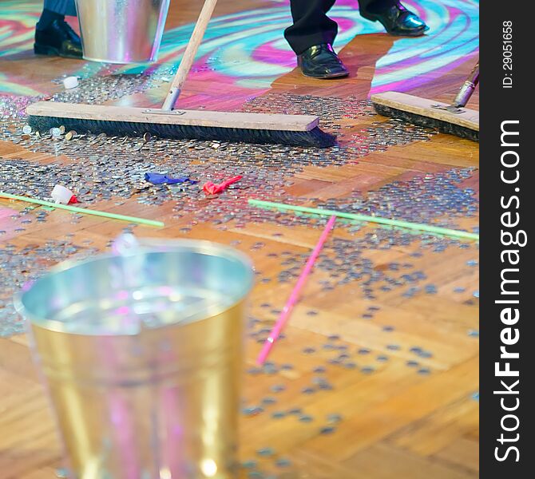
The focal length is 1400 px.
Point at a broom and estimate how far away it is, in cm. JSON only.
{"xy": [434, 109], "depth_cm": 365.8}
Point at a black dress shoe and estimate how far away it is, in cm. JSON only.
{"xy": [321, 62], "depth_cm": 447.0}
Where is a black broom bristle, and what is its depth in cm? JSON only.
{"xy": [186, 132], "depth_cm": 363.9}
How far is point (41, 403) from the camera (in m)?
2.41
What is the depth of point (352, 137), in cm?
366.5
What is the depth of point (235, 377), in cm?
214.2
